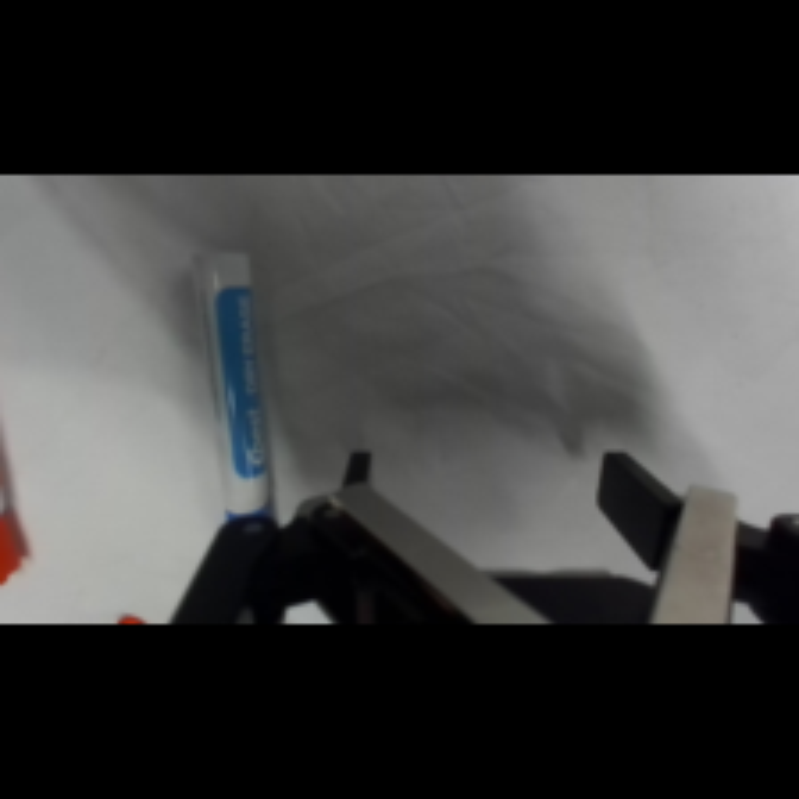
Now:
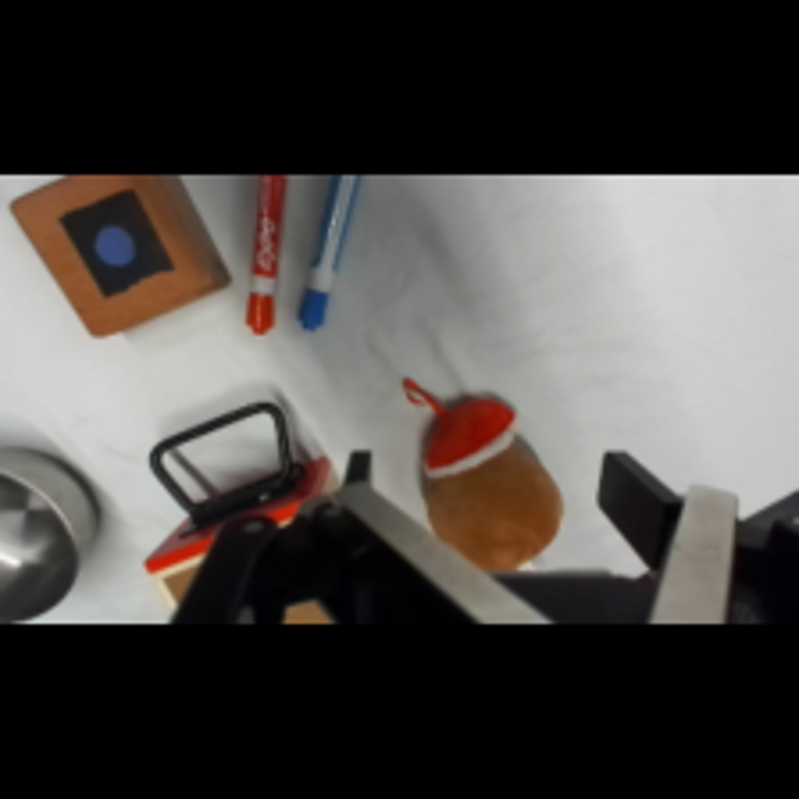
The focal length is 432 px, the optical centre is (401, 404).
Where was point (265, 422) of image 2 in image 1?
out of view
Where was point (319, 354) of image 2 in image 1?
out of view
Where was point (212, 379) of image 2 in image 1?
out of view
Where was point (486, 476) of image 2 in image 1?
out of view
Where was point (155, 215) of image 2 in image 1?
out of view
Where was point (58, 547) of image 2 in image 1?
out of view
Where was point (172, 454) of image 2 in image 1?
out of view
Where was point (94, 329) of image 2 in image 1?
out of view
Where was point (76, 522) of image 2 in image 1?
out of view
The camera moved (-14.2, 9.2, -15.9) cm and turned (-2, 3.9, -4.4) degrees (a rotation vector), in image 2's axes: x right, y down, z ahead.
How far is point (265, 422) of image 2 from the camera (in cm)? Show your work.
Match in image 1: out of view, so can't triangulate
Estimated depth: about 33.7 cm
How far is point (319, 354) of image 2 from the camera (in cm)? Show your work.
Match in image 1: out of view, so can't triangulate
Estimated depth: about 32.3 cm
